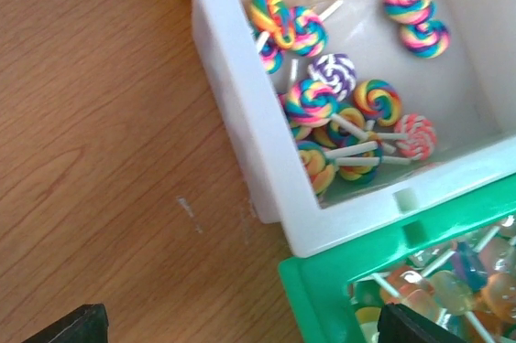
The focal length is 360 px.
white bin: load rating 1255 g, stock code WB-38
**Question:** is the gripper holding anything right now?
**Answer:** No, the jaws are open and don't appear to be holding anything.

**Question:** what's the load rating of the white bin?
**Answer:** The white bin is rated for 1255 g.

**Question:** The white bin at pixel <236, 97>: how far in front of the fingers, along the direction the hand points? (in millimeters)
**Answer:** 31

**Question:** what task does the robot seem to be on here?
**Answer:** It looks like it's picking or sorting lollipops between two bins, though no pick is under way in this frame.

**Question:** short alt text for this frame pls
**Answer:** Two bins of lollipops on a wooden surface

